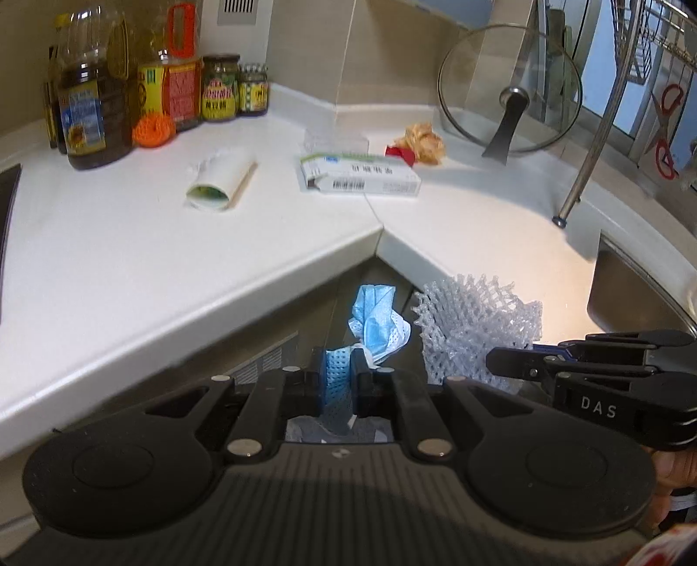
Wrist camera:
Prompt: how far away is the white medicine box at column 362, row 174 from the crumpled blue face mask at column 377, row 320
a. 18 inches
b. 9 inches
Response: b

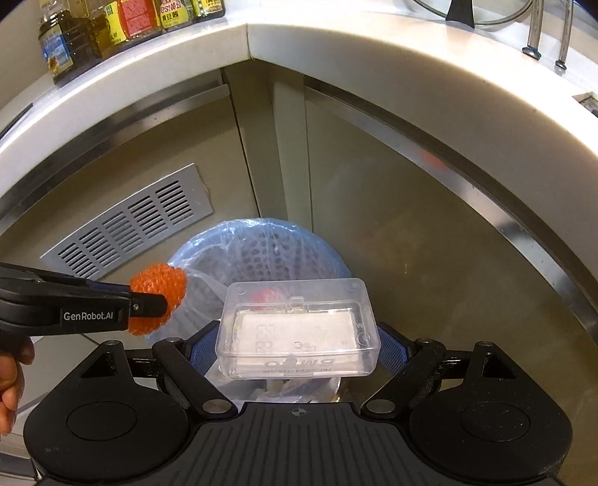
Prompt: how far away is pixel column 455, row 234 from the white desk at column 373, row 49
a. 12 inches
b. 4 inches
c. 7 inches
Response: b

